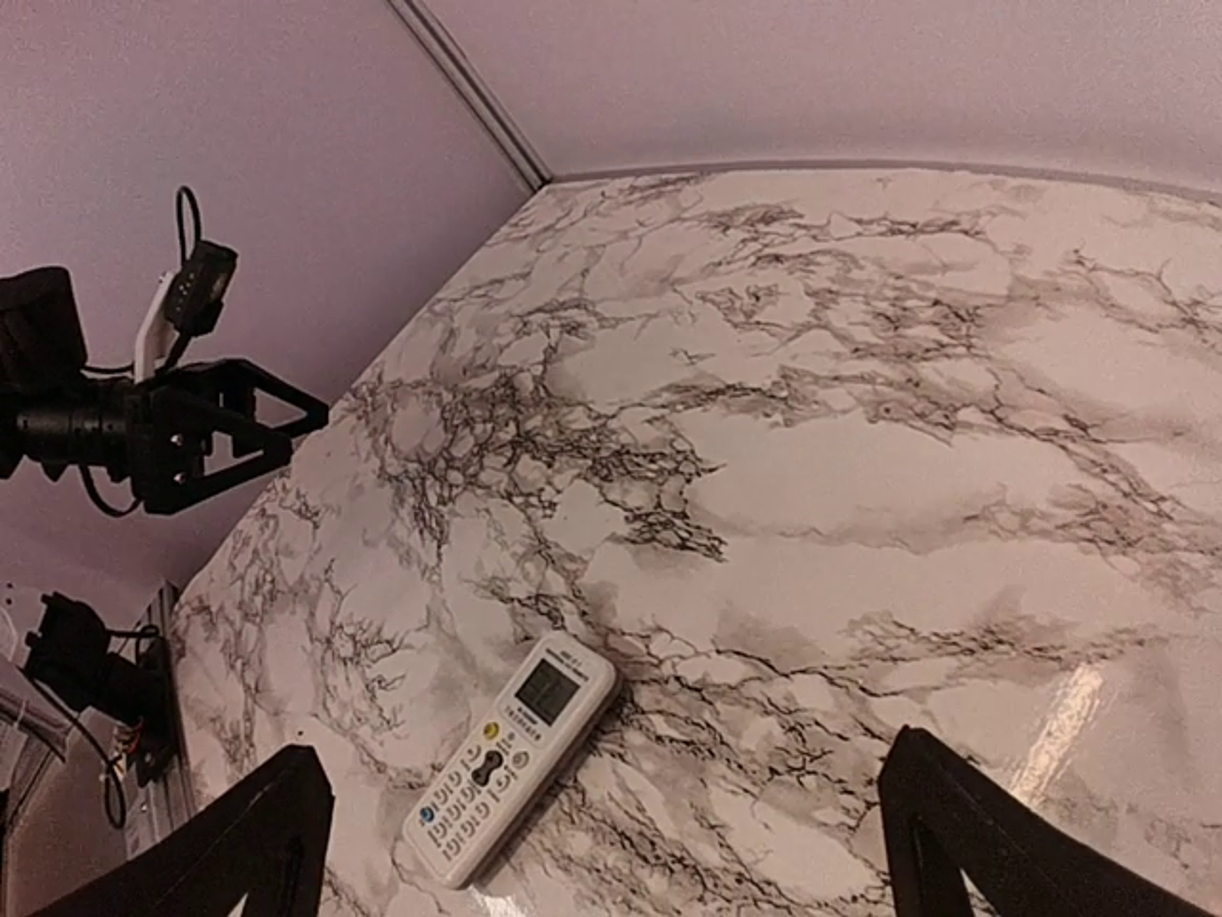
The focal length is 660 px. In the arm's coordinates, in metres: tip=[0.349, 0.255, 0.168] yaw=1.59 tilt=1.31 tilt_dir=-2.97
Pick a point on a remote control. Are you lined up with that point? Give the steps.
Remote control: at (554, 698)
Spot straight below the gripper: (831, 877)
Offset right in the image ≈ -0.103 m
Offset up in the image ≈ 0.094 m
Image right, in the arm's axes = (cos(yaw), sin(yaw)) = (cos(1.59), sin(1.59)) = (-0.019, 1.000)
Image up, in the arm's axes = (-sin(yaw), cos(yaw)) = (-1.000, -0.019)
Move = offset right × image right + offset up × image up = -0.103 × (-0.019, 1.000) + 0.094 × (-1.000, -0.019) = (-0.092, -0.105) m
Goal = tip + move = (0.349, 0.255) + (-0.092, -0.105) = (0.257, 0.150) m
Distance to move = √((-0.092)² + (-0.105)²) = 0.140 m
Lined up (within 0.02 m)? 0.140 ≥ 0.02, so no
